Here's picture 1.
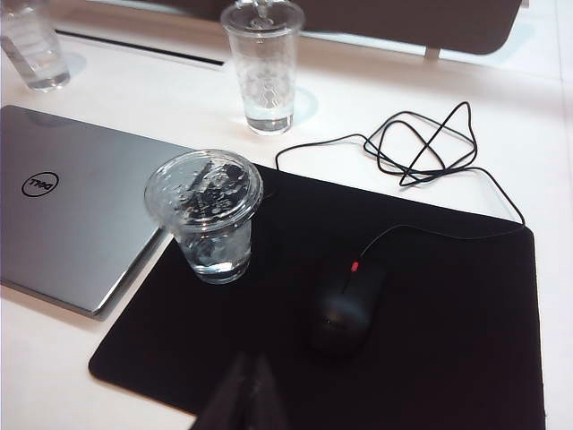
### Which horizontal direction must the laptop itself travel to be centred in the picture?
Right

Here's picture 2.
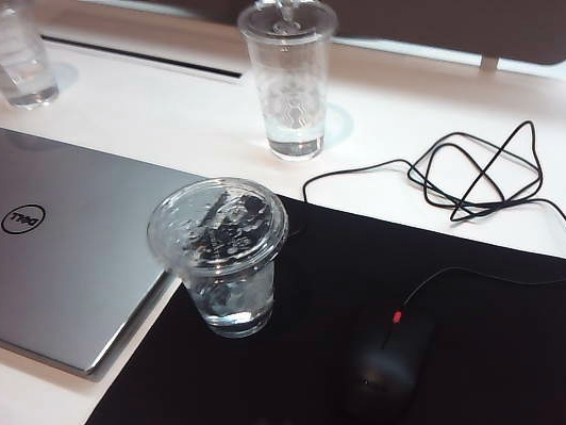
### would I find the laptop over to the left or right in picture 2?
Left

